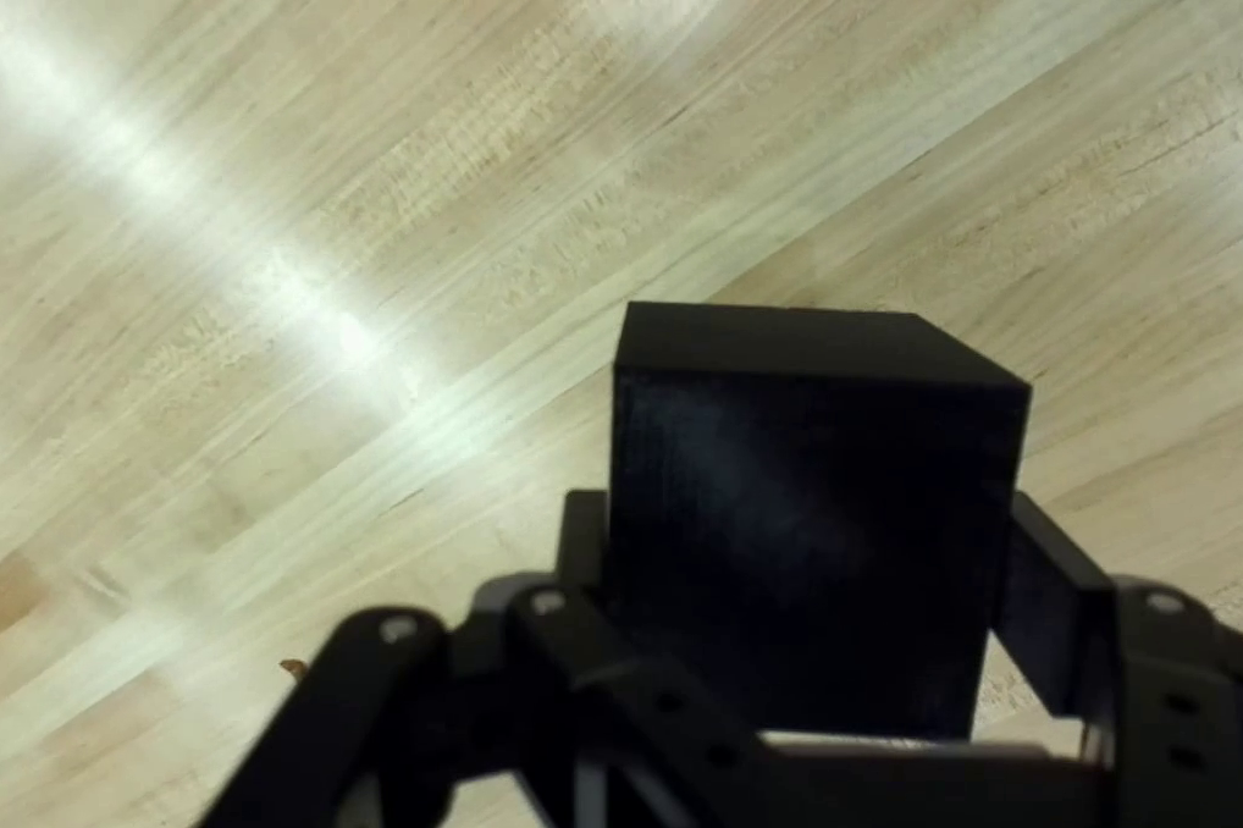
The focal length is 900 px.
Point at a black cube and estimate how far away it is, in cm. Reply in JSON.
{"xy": [811, 526], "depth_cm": 14.6}
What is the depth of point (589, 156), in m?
0.303
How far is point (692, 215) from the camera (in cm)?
30.6
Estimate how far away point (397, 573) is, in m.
0.382
